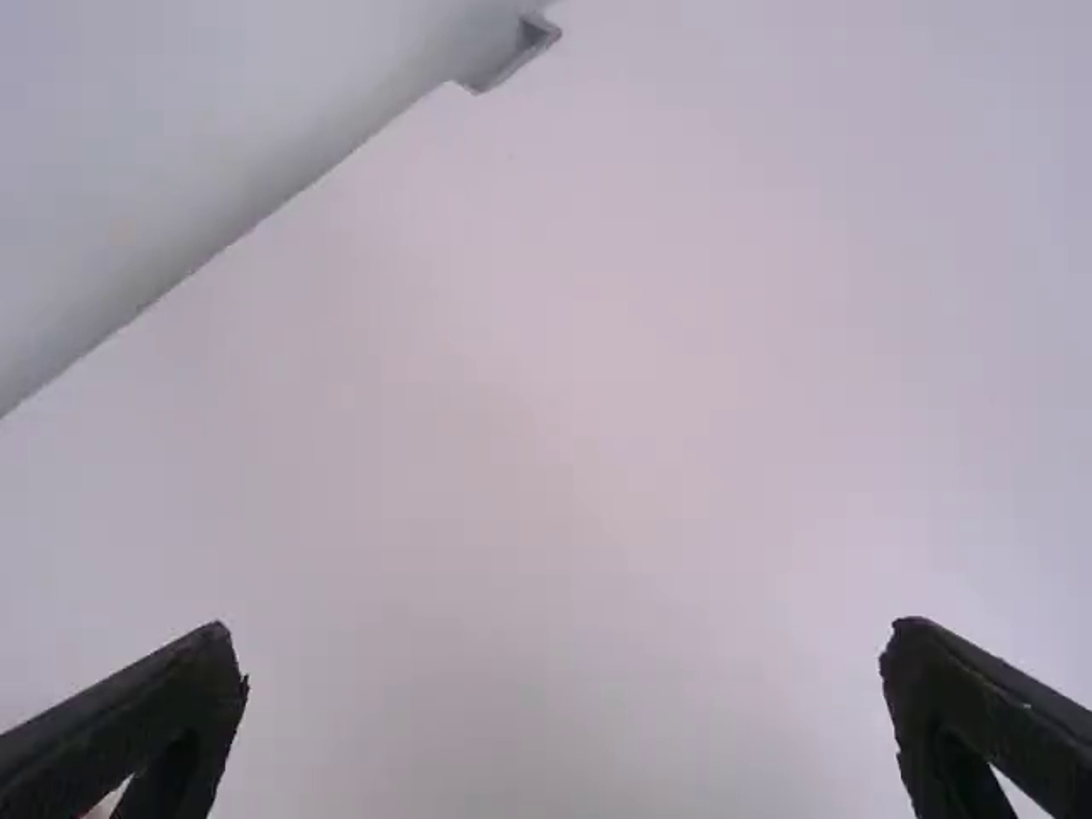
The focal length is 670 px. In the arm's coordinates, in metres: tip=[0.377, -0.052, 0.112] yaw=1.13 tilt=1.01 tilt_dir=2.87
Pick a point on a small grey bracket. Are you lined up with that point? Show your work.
Small grey bracket: at (536, 34)
Spot straight below the gripper: (682, 739)
Gap right in the picture ≈ -0.049 m
Gap up in the picture ≈ 0.382 m
Picture right, in the arm's axes = (cos(yaw), sin(yaw)) = (cos(1.13), sin(1.13)) = (0.427, 0.904)
Picture up, in the arm's axes = (-sin(yaw), cos(yaw)) = (-0.904, 0.427)
Move = gap right * picture right + gap up * picture up = -0.049 * (0.427, 0.904) + 0.382 * (-0.904, 0.427) = (-0.366, 0.119) m
New position = tip + move = (0.377, -0.052) + (-0.366, 0.119) = (0.011, 0.067) m
Length of the move = sqrt((-0.366)^2 + 0.119^2) = 0.385 m
Lined up (within 0.02 m)? 0.385 >= 0.02, so no
